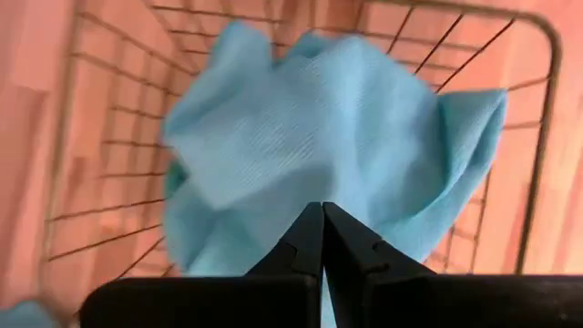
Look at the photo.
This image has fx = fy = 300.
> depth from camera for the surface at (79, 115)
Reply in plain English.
Approximately 301 mm.
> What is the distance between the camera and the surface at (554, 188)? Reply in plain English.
Around 281 mm.
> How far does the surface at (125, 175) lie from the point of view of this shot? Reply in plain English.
I'd say 299 mm.
